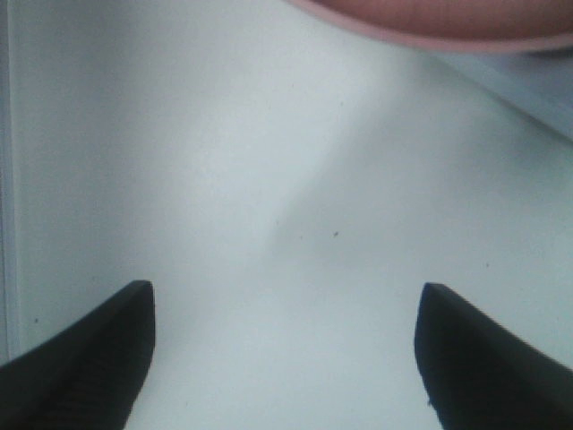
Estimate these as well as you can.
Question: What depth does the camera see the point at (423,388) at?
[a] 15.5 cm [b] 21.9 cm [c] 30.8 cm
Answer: [b]

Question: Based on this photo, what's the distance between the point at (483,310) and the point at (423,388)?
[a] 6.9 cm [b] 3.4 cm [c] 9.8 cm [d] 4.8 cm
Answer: [d]

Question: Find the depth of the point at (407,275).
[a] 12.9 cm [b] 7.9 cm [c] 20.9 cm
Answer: [c]

